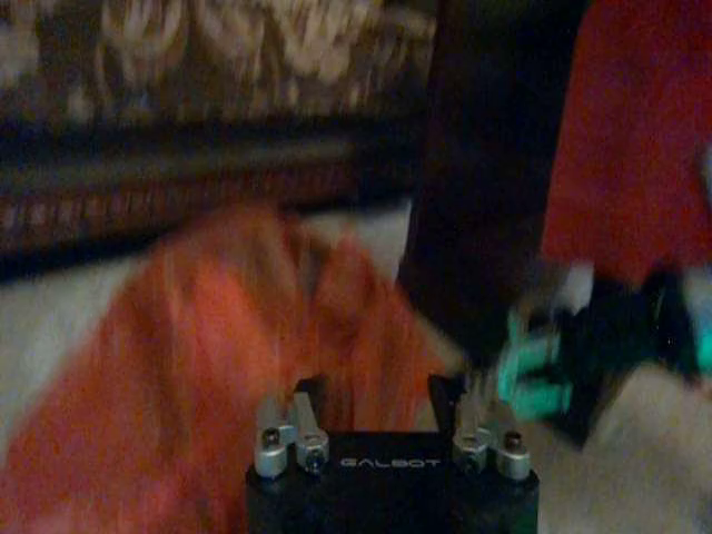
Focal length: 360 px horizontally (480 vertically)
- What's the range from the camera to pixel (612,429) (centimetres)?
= 60.7
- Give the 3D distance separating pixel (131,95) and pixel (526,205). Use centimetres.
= 69.9
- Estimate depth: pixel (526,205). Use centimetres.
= 61.8
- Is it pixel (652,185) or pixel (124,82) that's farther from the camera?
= pixel (124,82)
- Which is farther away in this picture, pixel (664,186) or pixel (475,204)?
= pixel (475,204)
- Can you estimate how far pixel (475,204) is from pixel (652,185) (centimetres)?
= 27.4
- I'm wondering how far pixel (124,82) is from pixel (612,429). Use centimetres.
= 94.0
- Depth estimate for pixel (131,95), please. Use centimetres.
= 62.8
